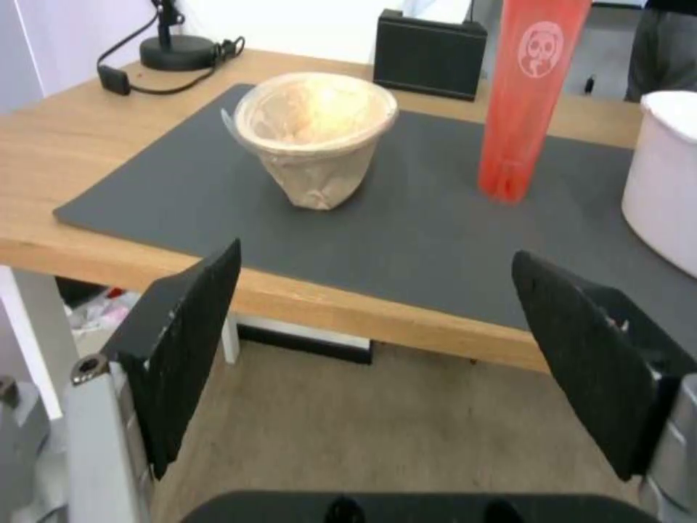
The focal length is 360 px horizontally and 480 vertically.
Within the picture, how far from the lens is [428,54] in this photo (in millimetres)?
657

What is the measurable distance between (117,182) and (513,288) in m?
0.394

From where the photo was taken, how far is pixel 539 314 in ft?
0.376

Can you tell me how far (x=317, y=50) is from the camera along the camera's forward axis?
2.710 feet

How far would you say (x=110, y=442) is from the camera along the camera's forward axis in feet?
0.205

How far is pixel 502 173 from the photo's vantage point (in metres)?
0.386

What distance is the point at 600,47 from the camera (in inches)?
96.19

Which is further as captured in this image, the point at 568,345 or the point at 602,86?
the point at 602,86

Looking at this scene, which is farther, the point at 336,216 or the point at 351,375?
the point at 351,375

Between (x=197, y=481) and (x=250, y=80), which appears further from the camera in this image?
(x=197, y=481)

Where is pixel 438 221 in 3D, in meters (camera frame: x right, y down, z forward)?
(0.091, -0.032, 0.360)

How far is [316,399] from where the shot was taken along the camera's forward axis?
117.2 centimetres

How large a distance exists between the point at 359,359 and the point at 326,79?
3.129 feet

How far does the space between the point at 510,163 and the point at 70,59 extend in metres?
1.060

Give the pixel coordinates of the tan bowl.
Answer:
(316, 134)

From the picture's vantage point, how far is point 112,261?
11.48 inches

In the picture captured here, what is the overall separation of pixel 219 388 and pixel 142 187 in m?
0.911

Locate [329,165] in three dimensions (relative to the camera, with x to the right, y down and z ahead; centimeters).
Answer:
(-1.7, -6.3, 30.4)
